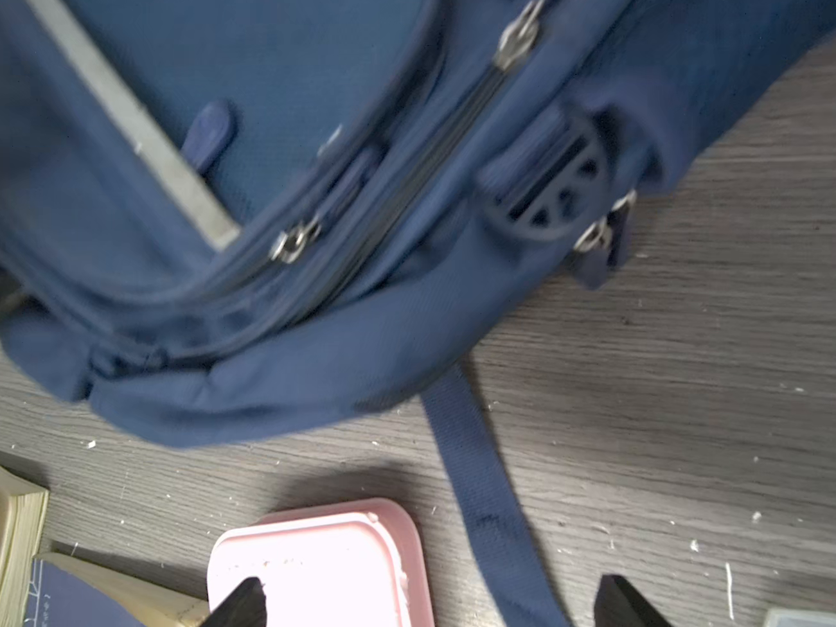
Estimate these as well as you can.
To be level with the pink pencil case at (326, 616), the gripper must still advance 38 millimeters.
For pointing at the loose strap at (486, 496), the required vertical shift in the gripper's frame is down.
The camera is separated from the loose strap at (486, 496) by 170 millimeters.
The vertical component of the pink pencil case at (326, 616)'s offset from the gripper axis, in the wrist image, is 64 millimeters down.
